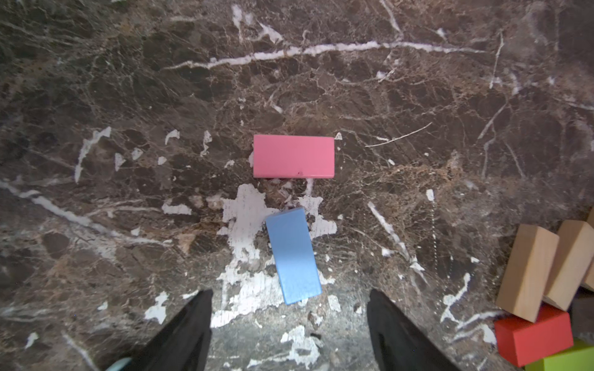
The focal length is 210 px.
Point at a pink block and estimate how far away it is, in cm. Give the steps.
Position in the image: (287, 156)
Endpoints: (253, 156), (334, 156)
Span in the image = 334 − 253 = 81 px
Physical span ≈ 5.9 cm
Distance = focal length × physical span / span in the image = 210 × 5.9 / 81 = 15.3 cm
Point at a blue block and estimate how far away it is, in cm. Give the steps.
Position in the image: (285, 224)
Endpoints: (275, 260), (312, 251)
Span in the image = √((312 − 275)² + (260 − 251)²) = 38 px
Physical span ≈ 2.8 cm
Distance = focal length × physical span / span in the image = 210 × 2.8 / 38 = 15.5 cm
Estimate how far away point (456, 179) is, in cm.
18.6
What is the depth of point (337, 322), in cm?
16.8
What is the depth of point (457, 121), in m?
0.187
